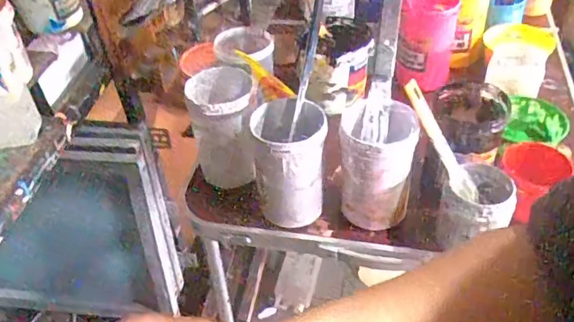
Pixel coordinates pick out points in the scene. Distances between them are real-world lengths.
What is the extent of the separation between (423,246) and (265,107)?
0.882 feet

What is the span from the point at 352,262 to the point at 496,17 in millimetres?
552

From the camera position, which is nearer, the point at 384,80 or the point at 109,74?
the point at 384,80

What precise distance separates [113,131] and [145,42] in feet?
0.754

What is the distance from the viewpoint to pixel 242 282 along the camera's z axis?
1316 millimetres

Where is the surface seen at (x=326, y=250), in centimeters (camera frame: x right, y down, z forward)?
(5.3, 11.9, 68.9)

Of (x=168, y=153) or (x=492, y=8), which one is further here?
(x=168, y=153)

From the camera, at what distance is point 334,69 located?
0.832m

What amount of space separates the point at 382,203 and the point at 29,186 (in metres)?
0.487

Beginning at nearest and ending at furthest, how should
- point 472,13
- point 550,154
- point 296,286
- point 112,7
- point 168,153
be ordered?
1. point 550,154
2. point 112,7
3. point 472,13
4. point 168,153
5. point 296,286

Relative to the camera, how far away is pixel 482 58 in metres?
0.940

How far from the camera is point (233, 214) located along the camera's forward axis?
0.719m

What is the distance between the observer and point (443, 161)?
628 millimetres

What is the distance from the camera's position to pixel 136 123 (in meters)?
1.030

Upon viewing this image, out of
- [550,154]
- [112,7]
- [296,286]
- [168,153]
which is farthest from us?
[296,286]

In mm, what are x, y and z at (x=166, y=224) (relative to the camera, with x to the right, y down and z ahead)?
(-268, 140, 1154)

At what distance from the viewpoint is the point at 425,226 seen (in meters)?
0.669

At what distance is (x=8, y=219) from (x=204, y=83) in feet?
1.044

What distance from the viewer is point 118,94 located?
1001mm

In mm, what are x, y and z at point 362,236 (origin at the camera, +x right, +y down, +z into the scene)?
(101, 101, 692)

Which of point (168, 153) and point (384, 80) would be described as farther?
point (168, 153)

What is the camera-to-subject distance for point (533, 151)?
0.721 meters

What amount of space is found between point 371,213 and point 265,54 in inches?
14.11
